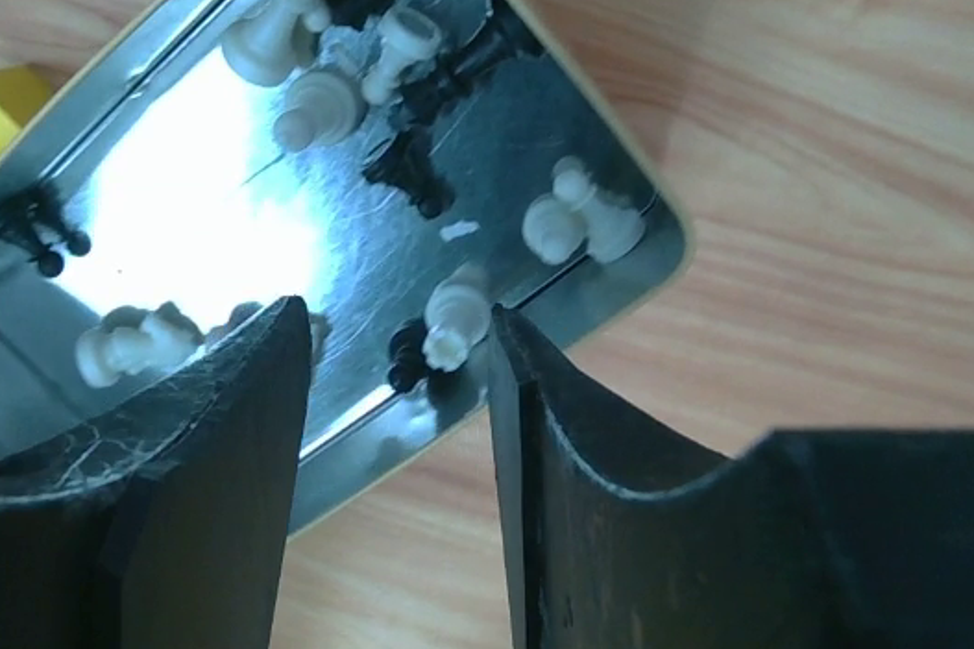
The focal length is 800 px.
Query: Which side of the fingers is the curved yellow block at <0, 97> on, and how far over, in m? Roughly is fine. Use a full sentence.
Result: I need to move sideways to line up with the curved yellow block at <0, 97>, and the move is 0.10 m to the left.
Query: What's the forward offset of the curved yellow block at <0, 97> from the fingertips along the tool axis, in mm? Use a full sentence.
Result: Counting only the direction the gripper points, the curved yellow block at <0, 97> is ahead of the jaw tips by 73 mm.
